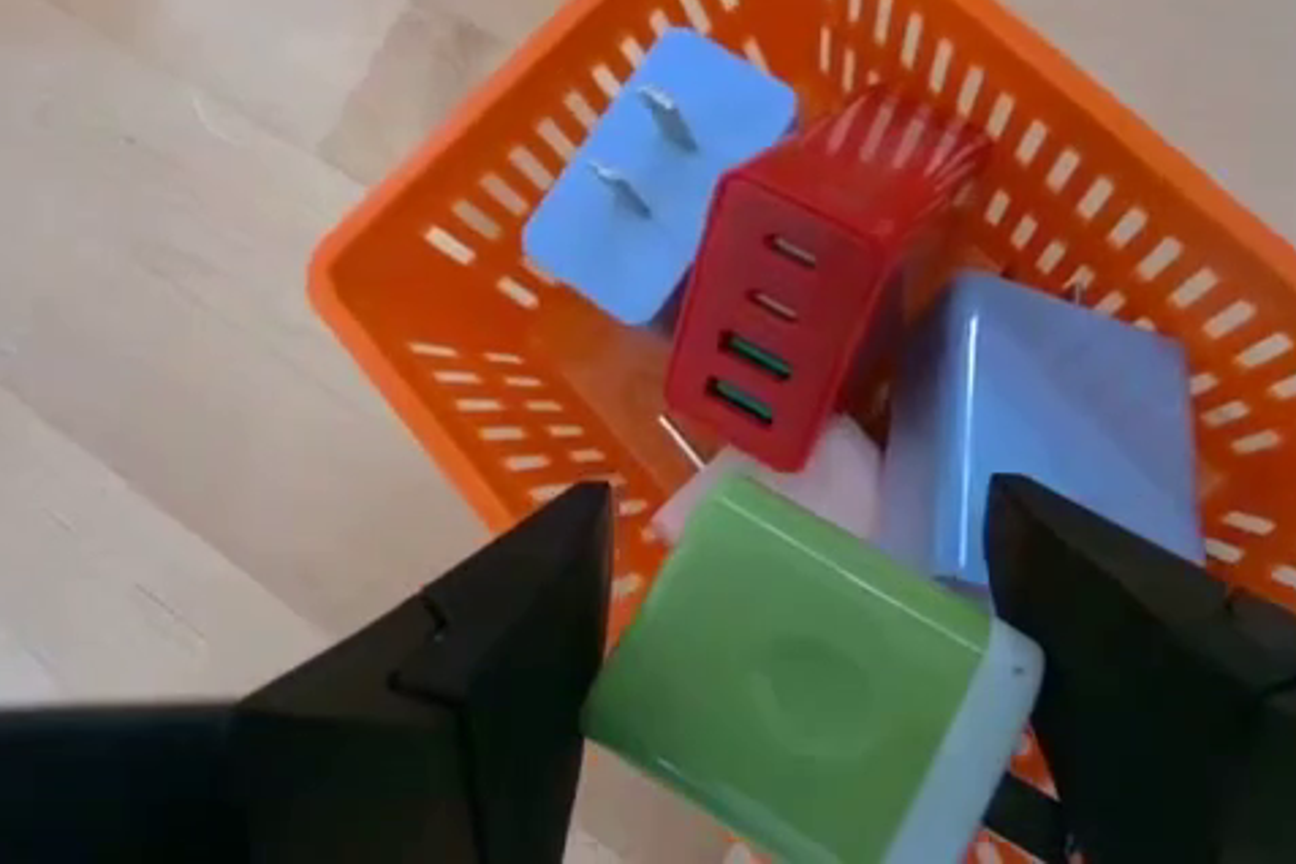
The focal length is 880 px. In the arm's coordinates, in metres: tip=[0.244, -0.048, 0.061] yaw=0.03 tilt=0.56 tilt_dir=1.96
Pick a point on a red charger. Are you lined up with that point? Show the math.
Red charger: pixel (794, 267)
Where the gripper would land: (811, 521)
Offset right in the image ≈ -0.002 m
Offset up in the image ≈ 0.033 m
Image right, in the arm's axes = (cos(yaw), sin(yaw)) = (cos(0.03), sin(0.03)) = (1.000, 0.030)
Image up, in the arm's axes = (-sin(yaw), cos(yaw)) = (-0.030, 1.000)
Move = offset right × image right + offset up × image up = -0.002 × (1.000, 0.030) + 0.033 × (-0.030, 1.000) = (-0.003, 0.033) m
Target = tip + move = (0.244, -0.048) + (-0.003, 0.033) = (0.241, -0.015) m
Distance to move = √((-0.003)² + 0.033²) = 0.033 m
Lined up (within 0.02 m)? 0.033 ≥ 0.02, so no
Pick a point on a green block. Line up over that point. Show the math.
Green block: pixel (783, 648)
Where the gripper would land: (811, 521)
Offset right in the image ≈ 0.002 m
Offset up in the image ≈ -0.011 m
Image right, in the arm's axes = (cos(yaw), sin(yaw)) = (cos(0.03), sin(0.03)) = (1.000, 0.030)
Image up, in the arm's axes = (-sin(yaw), cos(yaw)) = (-0.030, 1.000)
Move = offset right × image right + offset up × image up = 0.002 × (1.000, 0.030) + (-0.011) × (-0.030, 1.000) = (0.002, -0.011) m
Target = tip + move = (0.244, -0.048) + (0.002, -0.011) = (0.246, -0.059) m
Distance to move = √(0.002² + (-0.011)²) = 0.011 m
Lined up before the move (within 0.02 m)? 0.011 < 0.02, so yes
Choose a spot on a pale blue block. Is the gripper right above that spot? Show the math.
Pale blue block: pixel (1039, 441)
Where the gripper would land: (811, 521)
Offset right in the image ≈ 0.029 m
Offset up in the image ≈ 0.010 m
Image right, in the arm's axes = (cos(yaw), sin(yaw)) = (cos(0.03), sin(0.03)) = (1.000, 0.030)
Image up, in the arm's axes = (-sin(yaw), cos(yaw)) = (-0.030, 1.000)
Move = offset right × image right + offset up × image up = 0.029 × (1.000, 0.030) + 0.010 × (-0.030, 1.000) = (0.029, 0.011) m
Target = tip + move = (0.244, -0.048) + (0.029, 0.011) = (0.273, -0.037) m
Distance to move = √(0.029² + 0.011²) = 0.031 m
Lined up (within 0.02 m)? 0.031 ≥ 0.02, so no
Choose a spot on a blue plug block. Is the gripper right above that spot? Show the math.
Blue plug block: pixel (648, 145)
Where the gripper would land: (811, 521)
Offset right in the image ≈ -0.027 m
Offset up in the image ≈ 0.059 m
Image right, in the arm's axes = (cos(yaw), sin(yaw)) = (cos(0.03), sin(0.03)) = (1.000, 0.030)
Image up, in the arm's axes = (-sin(yaw), cos(yaw)) = (-0.030, 1.000)
Move = offset right × image right + offset up × image up = -0.027 × (1.000, 0.030) + 0.059 × (-0.030, 1.000) = (-0.029, 0.058) m
Target = tip + move = (0.244, -0.048) + (-0.029, 0.058) = (0.215, 0.010) m
Distance to move = √((-0.029)² + 0.058²) = 0.065 m
Lined up (within 0.02 m)? 0.065 ≥ 0.02, so no
